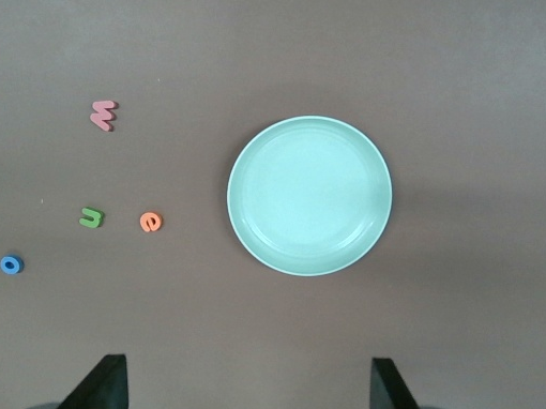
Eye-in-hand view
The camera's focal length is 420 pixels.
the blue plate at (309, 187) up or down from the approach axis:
Up.
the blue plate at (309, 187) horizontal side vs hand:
Right.
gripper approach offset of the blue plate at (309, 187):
36.1 cm.
